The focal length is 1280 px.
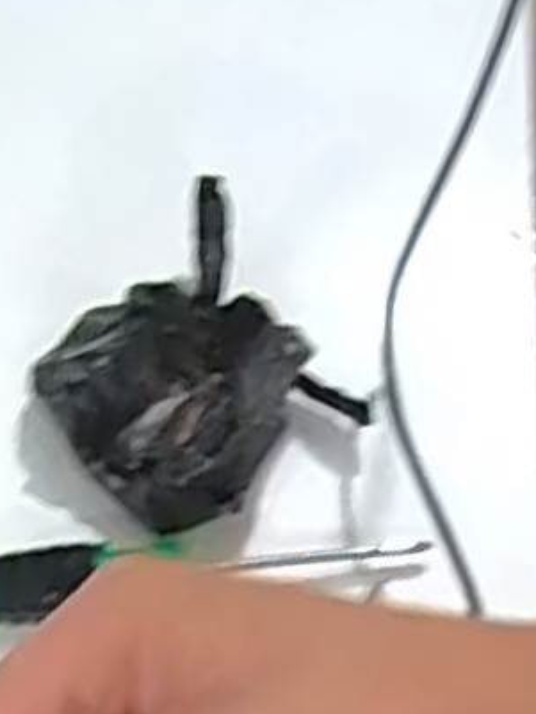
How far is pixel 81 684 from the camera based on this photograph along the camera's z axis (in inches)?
9.98

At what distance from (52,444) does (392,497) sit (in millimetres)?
169

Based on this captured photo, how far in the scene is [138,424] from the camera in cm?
64.5

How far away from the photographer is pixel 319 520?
0.657 meters

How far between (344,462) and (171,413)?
0.294ft

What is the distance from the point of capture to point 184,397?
25.42 inches

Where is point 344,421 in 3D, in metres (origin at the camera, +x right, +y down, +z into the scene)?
(0.038, 0.031, 0.640)

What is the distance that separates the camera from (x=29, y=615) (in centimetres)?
58.6

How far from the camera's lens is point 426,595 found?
61.6cm

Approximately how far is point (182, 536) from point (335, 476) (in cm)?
8.9

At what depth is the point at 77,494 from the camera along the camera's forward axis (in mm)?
627

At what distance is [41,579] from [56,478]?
2.34 inches

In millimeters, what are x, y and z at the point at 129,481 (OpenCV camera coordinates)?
(-67, 59, 615)

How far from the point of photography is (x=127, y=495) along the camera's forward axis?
0.617 meters

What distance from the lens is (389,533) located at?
0.646m

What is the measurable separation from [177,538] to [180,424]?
0.067 meters

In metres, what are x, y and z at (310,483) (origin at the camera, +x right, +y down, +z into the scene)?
(0.021, 0.064, 0.655)

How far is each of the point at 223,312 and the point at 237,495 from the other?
10.5cm
